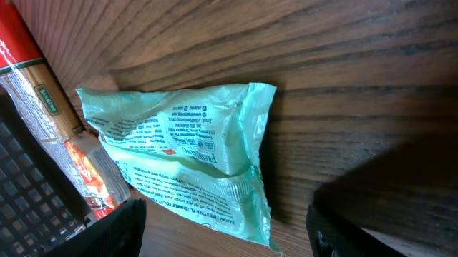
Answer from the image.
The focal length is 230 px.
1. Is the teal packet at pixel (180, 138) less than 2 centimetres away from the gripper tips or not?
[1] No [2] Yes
1
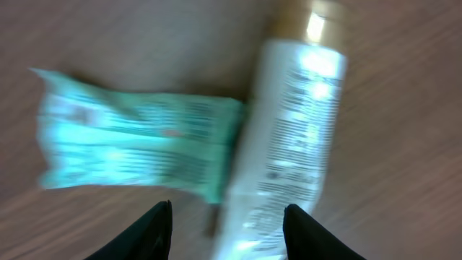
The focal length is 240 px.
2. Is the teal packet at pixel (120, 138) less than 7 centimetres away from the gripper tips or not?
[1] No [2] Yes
1
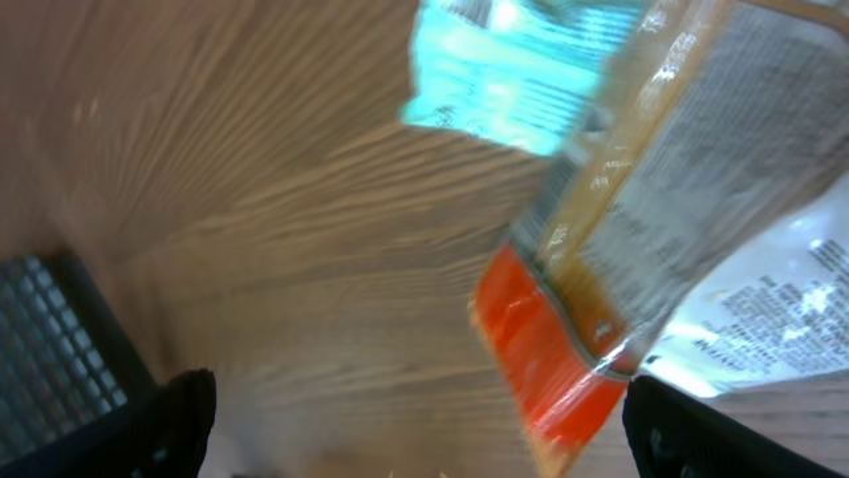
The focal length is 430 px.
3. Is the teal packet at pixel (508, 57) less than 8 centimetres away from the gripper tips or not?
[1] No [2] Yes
1
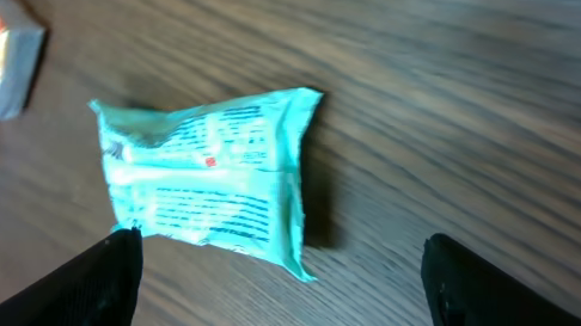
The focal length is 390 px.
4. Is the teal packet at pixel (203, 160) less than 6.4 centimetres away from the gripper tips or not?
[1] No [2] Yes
1
